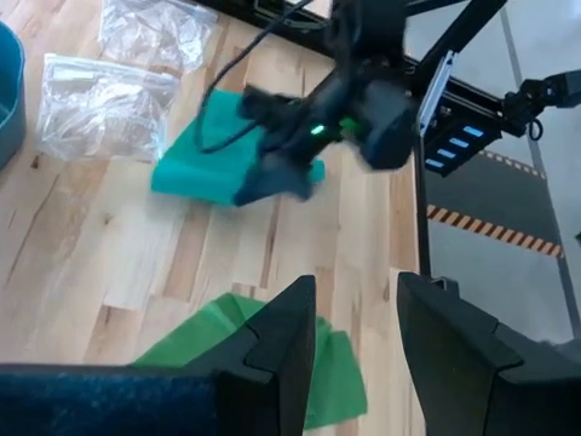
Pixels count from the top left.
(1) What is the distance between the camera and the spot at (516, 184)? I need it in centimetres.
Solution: 200.2 centimetres.
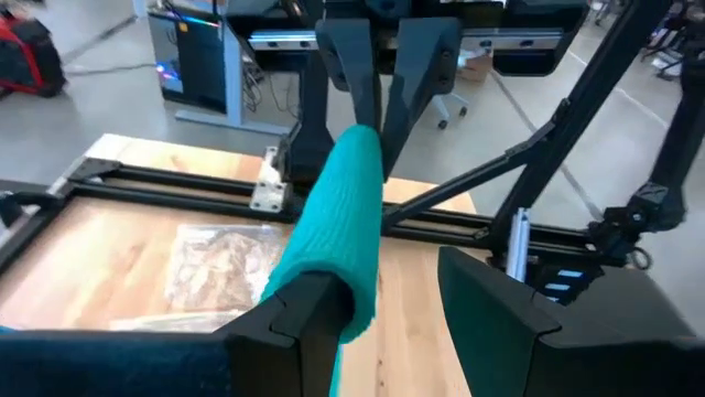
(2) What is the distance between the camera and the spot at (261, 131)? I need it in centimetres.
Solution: 224.6 centimetres.
